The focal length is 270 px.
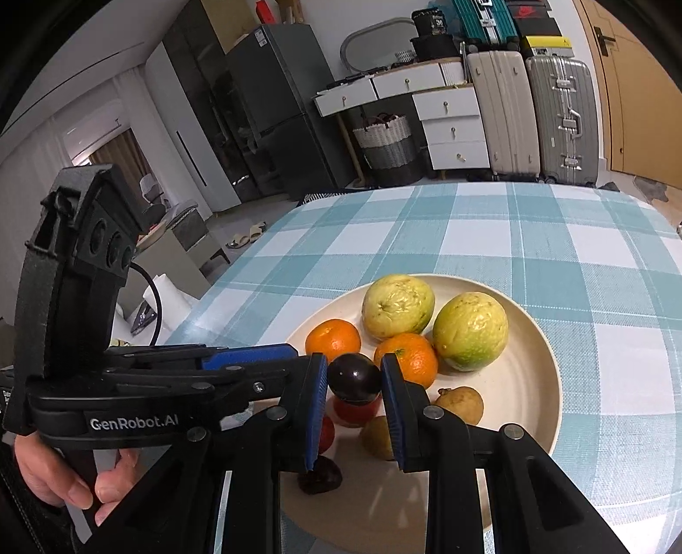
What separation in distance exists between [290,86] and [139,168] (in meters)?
3.18

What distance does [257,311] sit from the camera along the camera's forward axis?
1.011 ft

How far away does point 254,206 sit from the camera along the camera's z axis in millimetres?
2617

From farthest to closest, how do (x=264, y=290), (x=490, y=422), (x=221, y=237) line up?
(x=221, y=237) > (x=264, y=290) > (x=490, y=422)

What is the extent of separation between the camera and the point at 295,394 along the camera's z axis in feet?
0.29

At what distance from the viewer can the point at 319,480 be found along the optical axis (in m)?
0.12

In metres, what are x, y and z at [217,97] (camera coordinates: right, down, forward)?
(-1.121, -1.643, 1.834)

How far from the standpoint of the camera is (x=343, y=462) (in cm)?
13.9

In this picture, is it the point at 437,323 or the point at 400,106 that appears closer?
the point at 437,323

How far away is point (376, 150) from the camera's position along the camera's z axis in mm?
1517

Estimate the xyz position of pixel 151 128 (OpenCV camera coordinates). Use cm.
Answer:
(-226.1, -181.1, 222.6)

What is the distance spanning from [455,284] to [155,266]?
3.823ft

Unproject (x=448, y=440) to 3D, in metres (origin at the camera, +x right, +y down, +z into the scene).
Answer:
(0.030, 0.045, 0.060)

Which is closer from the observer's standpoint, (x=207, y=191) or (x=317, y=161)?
(x=317, y=161)

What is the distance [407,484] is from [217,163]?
2.97 meters

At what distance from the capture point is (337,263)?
0.32 metres

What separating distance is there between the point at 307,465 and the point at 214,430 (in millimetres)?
40

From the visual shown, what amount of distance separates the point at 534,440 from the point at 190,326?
1.347ft

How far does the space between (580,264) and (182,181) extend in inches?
138.82

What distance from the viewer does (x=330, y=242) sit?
37.4 cm

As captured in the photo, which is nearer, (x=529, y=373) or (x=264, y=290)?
(x=529, y=373)

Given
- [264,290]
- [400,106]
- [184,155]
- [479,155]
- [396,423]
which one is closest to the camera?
[396,423]

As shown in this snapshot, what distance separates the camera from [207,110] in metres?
1.97
